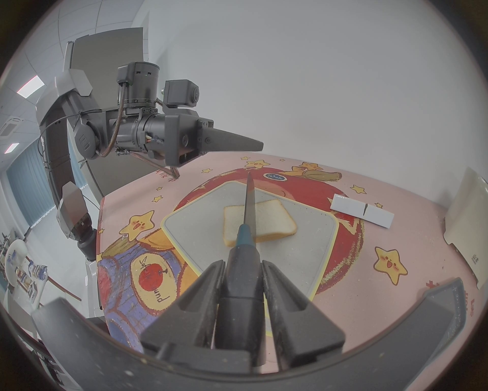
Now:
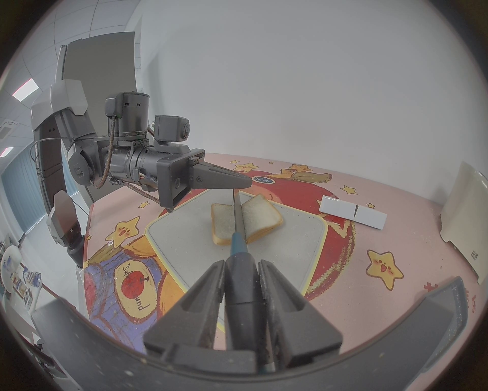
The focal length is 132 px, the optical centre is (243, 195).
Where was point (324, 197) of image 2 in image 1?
[335, 195]
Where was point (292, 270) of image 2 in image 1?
[307, 262]
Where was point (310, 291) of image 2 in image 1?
[324, 282]
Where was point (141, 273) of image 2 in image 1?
[159, 265]
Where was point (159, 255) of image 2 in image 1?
[177, 247]
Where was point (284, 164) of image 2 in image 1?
[294, 162]
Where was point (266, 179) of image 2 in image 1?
[278, 176]
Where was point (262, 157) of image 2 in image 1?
[273, 154]
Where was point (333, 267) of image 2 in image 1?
[344, 261]
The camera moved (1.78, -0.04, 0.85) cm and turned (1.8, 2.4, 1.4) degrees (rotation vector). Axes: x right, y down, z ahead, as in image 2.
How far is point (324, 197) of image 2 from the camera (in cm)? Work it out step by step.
Match in image 1: (335, 195)
Lens distortion: too large to triangulate
Estimated depth ≈ 20.3 cm
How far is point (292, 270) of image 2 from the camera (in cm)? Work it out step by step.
Match in image 1: (307, 262)
Lens distortion: too large to triangulate
Estimated depth ≈ 13.0 cm
